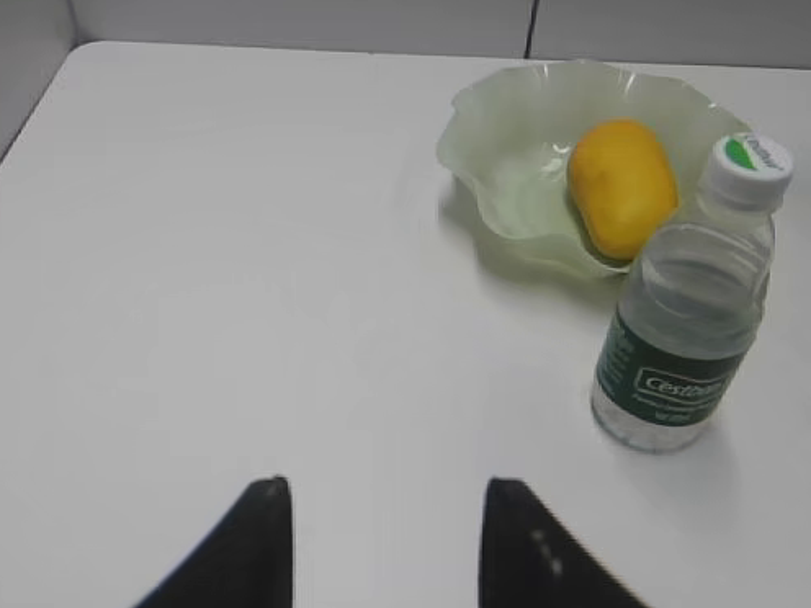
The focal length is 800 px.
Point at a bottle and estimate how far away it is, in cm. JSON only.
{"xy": [689, 311], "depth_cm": 35.2}
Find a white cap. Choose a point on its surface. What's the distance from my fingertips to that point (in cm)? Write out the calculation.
Where the fingertips would meet: pixel (386, 559), depth ≈ 12.0 cm
White cap: pixel (748, 172), depth ≈ 31.0 cm
Ahead = object depth − fingertip depth = 31.0 − 12.0 = 19.0 cm
Right of the fingertips ≈ 14.3 cm
Down from the fingertips ≈ -9.3 cm
Straight-line distance = √(ahead² + right² + down²) = √(19.0² + 14.3² + (-9.3)²) = 25.5 cm
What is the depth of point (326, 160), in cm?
59.0
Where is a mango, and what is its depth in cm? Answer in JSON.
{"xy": [620, 175], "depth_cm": 50.2}
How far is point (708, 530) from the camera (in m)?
0.393
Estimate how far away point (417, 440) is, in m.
0.423
